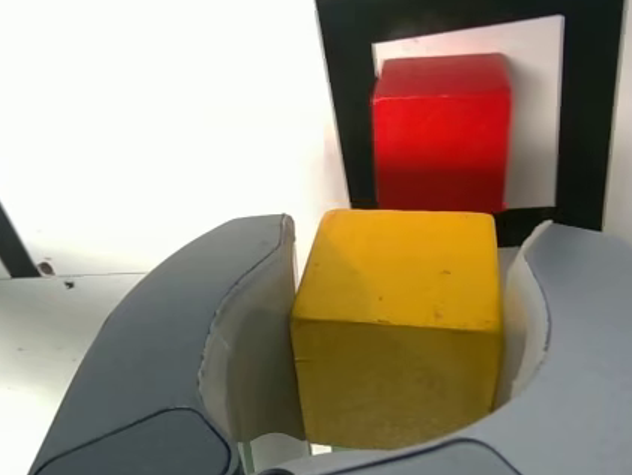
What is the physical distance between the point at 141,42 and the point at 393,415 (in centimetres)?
17.4

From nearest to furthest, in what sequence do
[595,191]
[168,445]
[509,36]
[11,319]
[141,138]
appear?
[168,445] < [509,36] < [595,191] < [141,138] < [11,319]

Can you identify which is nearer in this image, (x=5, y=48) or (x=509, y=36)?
(x=509, y=36)

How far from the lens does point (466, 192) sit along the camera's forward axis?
18.8cm

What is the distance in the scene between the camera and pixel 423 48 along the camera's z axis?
20.7 centimetres

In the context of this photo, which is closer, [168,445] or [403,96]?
[168,445]

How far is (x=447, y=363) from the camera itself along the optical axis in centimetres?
10.7

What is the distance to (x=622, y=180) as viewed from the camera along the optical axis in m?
0.219

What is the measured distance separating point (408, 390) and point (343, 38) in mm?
139

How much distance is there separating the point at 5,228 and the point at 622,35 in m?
0.277

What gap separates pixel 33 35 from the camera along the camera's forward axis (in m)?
0.230

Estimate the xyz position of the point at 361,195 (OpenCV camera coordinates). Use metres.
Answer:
(0.019, -0.017, 0.242)

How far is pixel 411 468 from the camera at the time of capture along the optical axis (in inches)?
2.34

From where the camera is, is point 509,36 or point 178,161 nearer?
point 509,36

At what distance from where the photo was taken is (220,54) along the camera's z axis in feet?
0.724

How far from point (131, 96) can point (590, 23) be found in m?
0.168

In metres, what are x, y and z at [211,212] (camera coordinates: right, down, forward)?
(-0.046, -0.011, 0.259)

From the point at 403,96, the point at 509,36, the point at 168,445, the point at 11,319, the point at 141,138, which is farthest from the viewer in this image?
the point at 11,319

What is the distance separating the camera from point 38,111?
0.248 meters

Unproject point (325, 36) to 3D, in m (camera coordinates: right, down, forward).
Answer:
(0.003, -0.070, 0.210)

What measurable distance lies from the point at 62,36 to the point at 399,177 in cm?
14.3

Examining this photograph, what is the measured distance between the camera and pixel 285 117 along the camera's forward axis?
0.753ft

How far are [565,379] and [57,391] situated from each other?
13.88 inches
